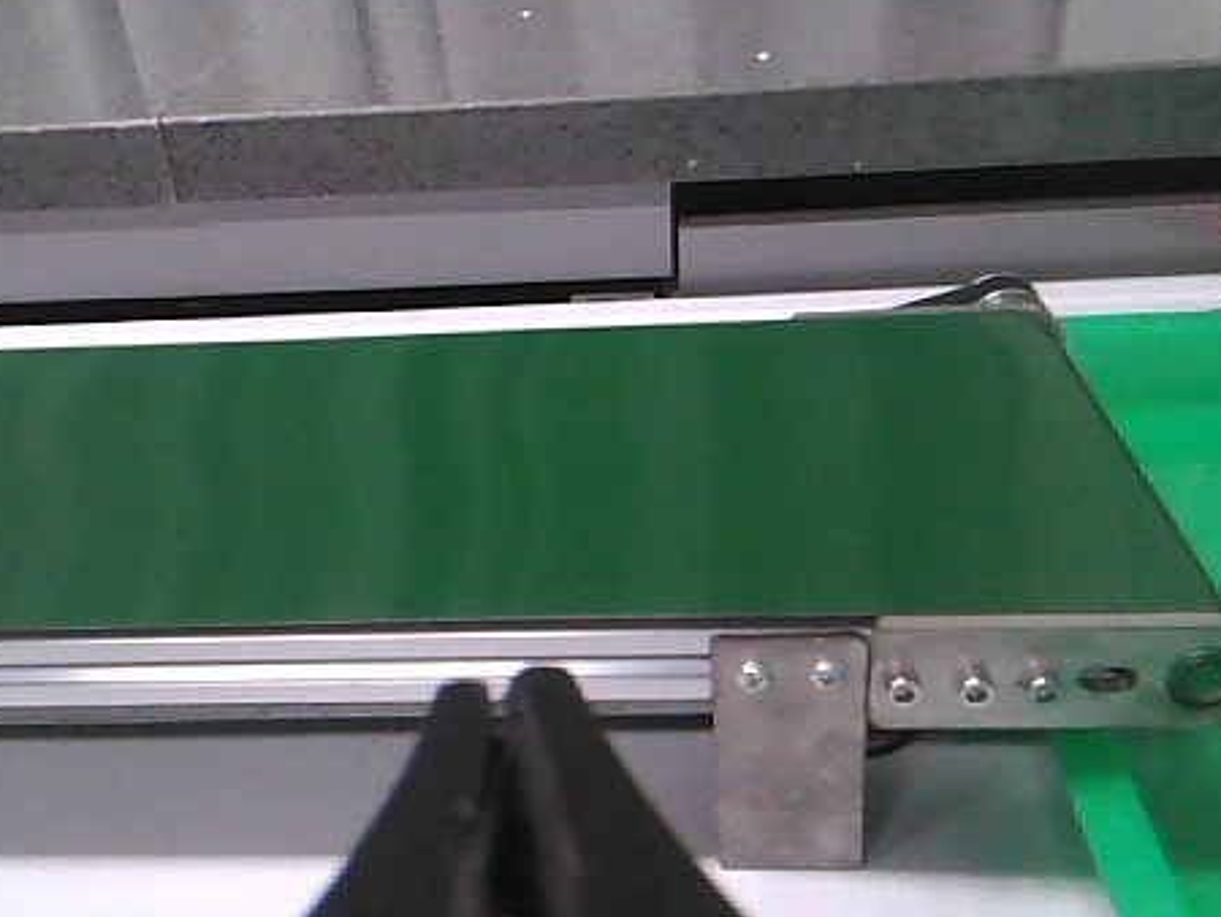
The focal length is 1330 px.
Does the metal bracket located at (801, 742) have a width larger than 5.6 centimetres? No.
Measure how far the metal bracket located at (801, 742) and the aluminium rail located at (180, 666) are from each other. Use cm. A rough figure will do. Write numbers in words. Fifteen centimetres.
